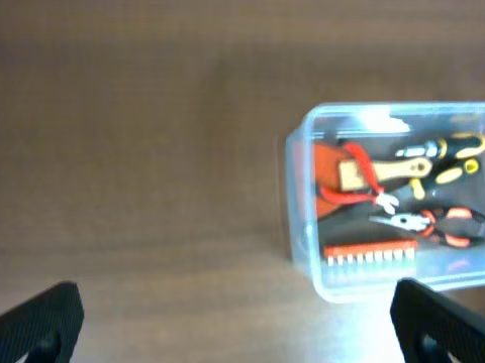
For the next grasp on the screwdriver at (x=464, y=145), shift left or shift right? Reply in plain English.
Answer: The lateral correction needed for the screwdriver at (x=464, y=145) is to the right.
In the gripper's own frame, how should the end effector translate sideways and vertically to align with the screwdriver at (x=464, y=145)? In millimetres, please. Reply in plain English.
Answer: Aligning the claw with the screwdriver at (x=464, y=145) in the end effector's frame takes 288 millimetres right and 69 millimetres down.
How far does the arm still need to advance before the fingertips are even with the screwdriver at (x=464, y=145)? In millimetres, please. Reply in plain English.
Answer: Along the tool axis, the screwdriver at (x=464, y=145) sits beyond the tool tip by 325 millimetres.
